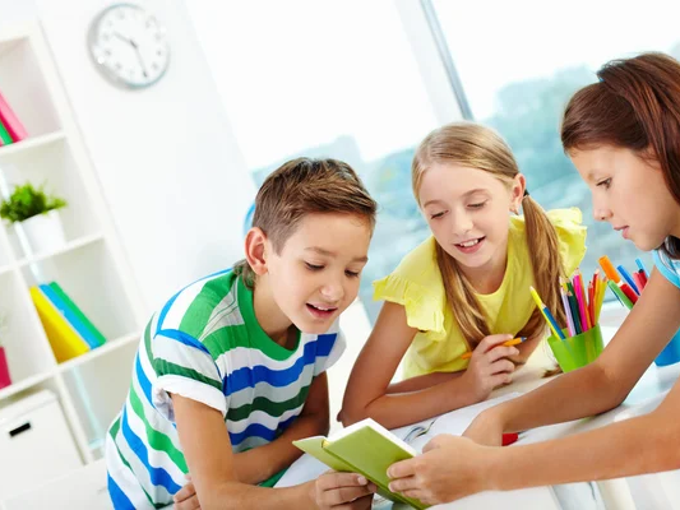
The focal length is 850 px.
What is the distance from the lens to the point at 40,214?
2805 mm

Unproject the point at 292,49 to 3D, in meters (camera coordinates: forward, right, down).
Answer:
(3.45, -0.19, -0.83)

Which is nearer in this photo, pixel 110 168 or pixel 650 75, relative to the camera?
pixel 650 75

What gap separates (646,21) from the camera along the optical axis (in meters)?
2.27

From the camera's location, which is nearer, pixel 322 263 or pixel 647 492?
pixel 647 492

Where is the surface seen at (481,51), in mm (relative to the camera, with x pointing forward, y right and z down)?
(3015, 503, -723)

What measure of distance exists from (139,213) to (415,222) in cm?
109

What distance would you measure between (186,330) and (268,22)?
8.04 feet

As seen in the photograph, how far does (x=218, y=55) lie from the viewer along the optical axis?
3.53 metres

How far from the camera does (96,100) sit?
3.08 meters

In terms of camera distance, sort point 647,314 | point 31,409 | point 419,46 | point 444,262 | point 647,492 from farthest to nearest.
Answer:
point 419,46 > point 31,409 > point 444,262 > point 647,314 > point 647,492

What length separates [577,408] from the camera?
1118 mm

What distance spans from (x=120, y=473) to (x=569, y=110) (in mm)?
953

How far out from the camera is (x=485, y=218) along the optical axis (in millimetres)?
1470

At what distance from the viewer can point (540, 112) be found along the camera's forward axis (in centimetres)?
279

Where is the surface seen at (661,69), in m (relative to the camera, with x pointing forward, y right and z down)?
(1.02, 0.39, -0.22)

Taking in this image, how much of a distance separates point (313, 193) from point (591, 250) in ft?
5.68

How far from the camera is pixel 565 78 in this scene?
262cm

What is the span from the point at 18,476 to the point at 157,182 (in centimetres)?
114

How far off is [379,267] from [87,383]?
1.27 m

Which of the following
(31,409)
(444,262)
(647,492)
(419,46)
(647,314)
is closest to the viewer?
(647,492)

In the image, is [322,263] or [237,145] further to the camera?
[237,145]

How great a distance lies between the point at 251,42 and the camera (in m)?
3.50
